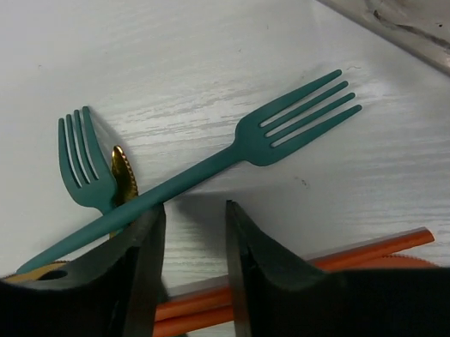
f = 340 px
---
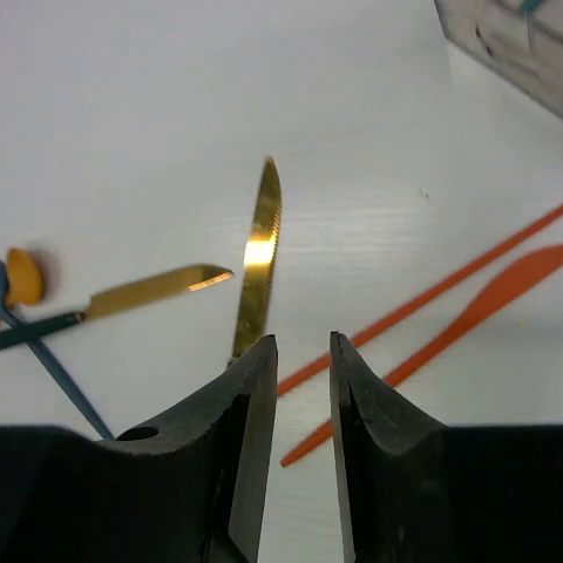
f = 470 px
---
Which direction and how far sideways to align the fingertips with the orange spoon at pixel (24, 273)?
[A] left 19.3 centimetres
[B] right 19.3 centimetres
A
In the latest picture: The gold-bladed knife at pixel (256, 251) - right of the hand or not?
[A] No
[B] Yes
A
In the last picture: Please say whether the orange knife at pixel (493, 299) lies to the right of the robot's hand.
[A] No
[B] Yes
B
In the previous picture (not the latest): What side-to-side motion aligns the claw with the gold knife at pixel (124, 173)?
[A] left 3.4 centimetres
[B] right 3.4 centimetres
A
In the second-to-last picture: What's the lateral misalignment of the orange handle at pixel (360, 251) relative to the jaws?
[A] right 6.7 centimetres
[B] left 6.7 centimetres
A
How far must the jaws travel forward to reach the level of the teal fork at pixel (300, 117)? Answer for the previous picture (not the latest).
2.2 centimetres.
